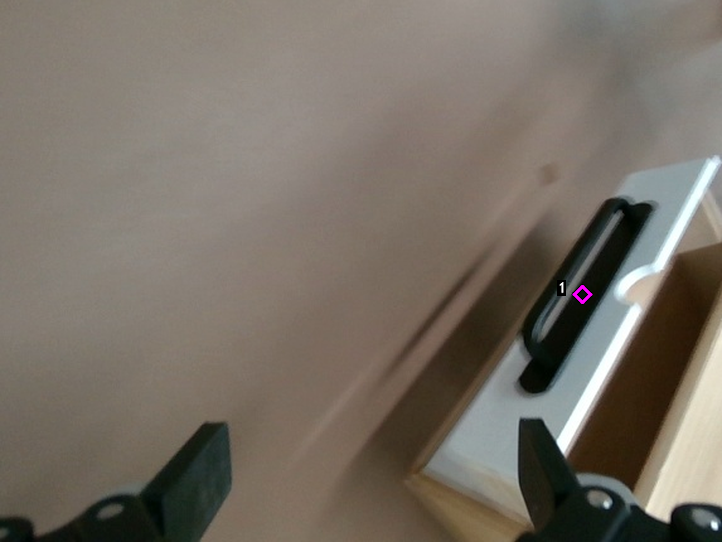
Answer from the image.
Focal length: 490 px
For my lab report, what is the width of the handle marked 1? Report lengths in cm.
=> roughly 3.7 cm
